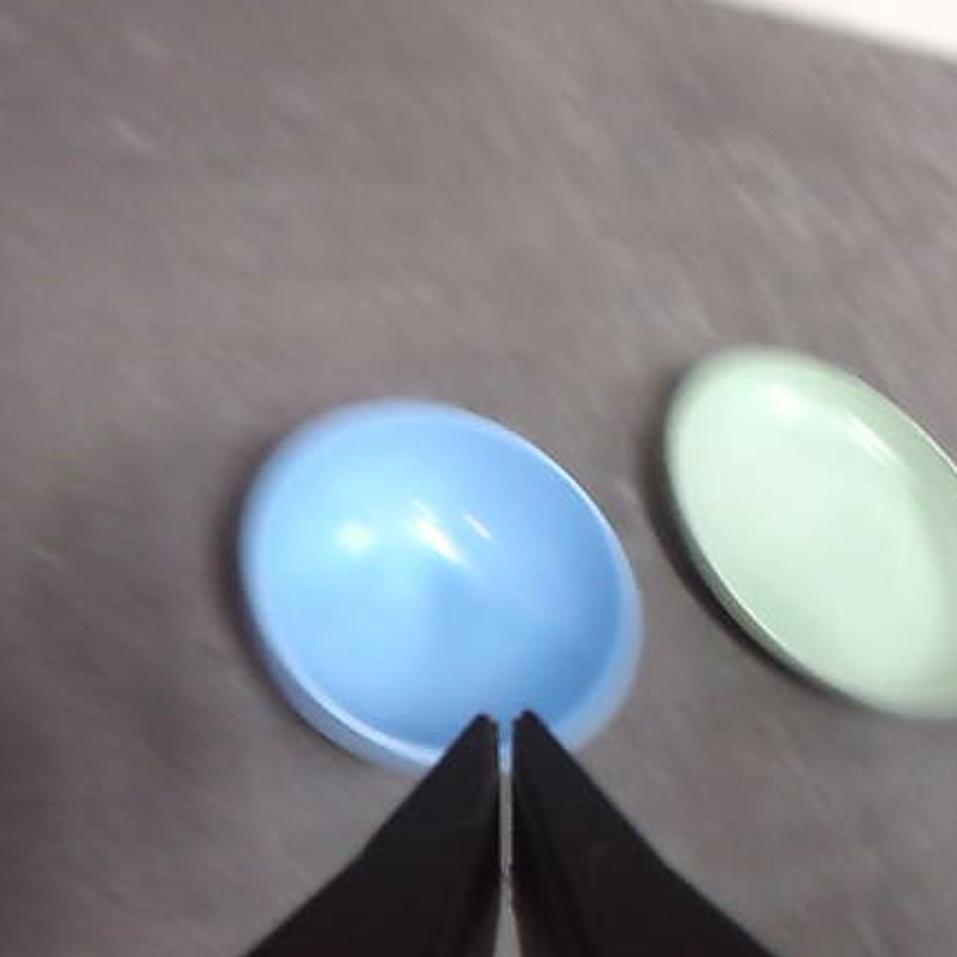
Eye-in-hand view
How far am I from the plate seen at (845,527), measured at the fingertips, in cm? Digits only.
42.6
Still short of the bowl seen at (440,580) after the jaws advance 50 cm straight ahead?
no
Where does the bowl seen at (440,580) sit laterally compared with the fingertips, in cm? Digits only. Count right as positive.
-2.6
